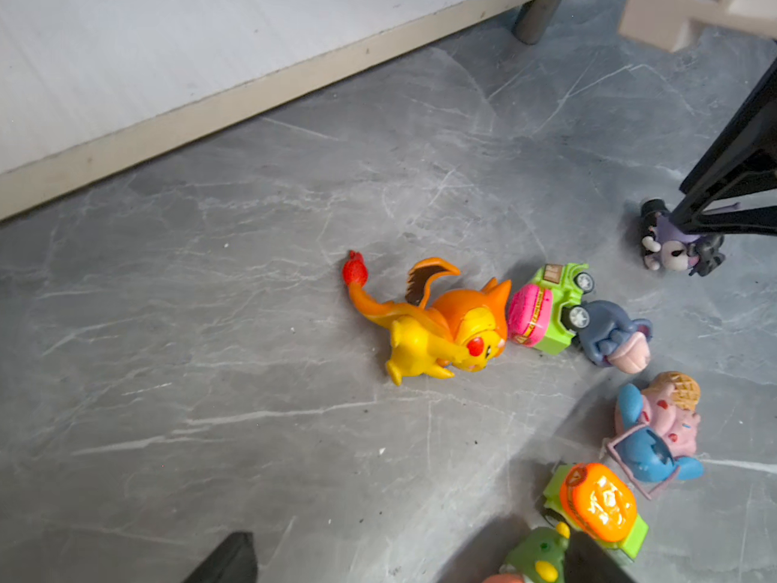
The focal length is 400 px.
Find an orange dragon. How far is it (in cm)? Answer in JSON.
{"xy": [454, 333], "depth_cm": 18.1}
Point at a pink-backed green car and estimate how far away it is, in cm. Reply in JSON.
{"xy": [546, 313], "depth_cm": 21.0}
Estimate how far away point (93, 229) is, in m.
0.187
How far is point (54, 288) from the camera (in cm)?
17.6
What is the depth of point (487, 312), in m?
0.186
